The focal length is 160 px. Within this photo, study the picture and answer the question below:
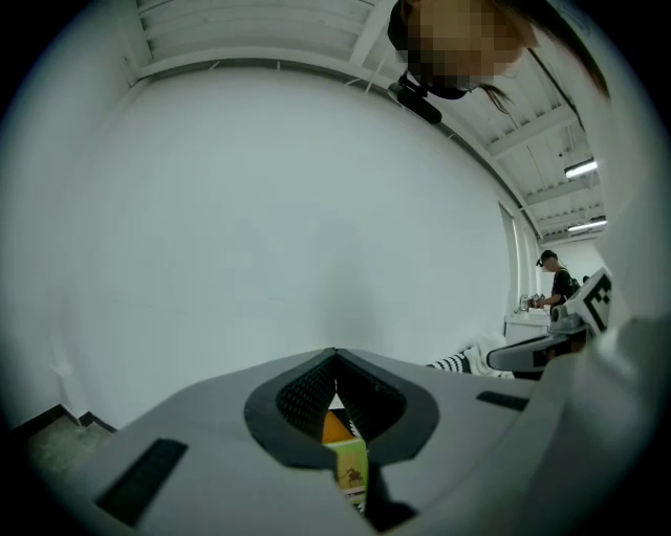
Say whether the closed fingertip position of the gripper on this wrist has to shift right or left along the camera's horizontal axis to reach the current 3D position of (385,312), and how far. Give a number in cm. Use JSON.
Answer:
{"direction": "right", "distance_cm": 22.6}

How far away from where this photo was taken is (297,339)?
0.571m

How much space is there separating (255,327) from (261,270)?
213 mm

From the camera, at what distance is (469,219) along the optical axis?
1.034 metres

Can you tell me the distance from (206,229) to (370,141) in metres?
0.998

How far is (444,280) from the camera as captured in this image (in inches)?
33.24

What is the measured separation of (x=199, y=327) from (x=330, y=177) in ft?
2.767

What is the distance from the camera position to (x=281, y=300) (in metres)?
0.571

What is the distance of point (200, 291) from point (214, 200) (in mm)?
364

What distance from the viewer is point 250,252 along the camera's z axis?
552mm

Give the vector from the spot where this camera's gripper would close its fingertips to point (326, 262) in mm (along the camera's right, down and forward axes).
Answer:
(-41, -81, 530)

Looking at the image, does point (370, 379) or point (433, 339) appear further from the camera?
point (433, 339)

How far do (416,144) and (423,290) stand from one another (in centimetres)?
110.0

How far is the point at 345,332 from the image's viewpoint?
63.1cm

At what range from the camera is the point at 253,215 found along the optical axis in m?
0.566

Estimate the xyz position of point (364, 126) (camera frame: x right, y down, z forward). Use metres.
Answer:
(0.192, -0.928, 0.807)

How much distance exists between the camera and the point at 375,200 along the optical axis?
752mm

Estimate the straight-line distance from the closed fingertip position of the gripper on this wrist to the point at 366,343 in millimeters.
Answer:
625

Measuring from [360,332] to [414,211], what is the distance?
724mm

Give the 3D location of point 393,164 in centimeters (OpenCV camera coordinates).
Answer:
(36.0, -63.8, 83.0)

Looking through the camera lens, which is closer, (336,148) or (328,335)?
(328,335)

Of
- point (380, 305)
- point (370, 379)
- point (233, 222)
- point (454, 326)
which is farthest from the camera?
point (454, 326)

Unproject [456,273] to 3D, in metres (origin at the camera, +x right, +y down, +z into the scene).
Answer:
(0.803, 0.032, 0.892)

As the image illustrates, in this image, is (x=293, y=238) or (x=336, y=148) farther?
(x=336, y=148)

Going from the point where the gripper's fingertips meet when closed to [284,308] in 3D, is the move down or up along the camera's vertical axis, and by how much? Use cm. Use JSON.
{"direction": "down", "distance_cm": 9.5}

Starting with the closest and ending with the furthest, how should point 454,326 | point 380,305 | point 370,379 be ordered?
point 370,379
point 380,305
point 454,326

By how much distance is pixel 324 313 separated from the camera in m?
0.615
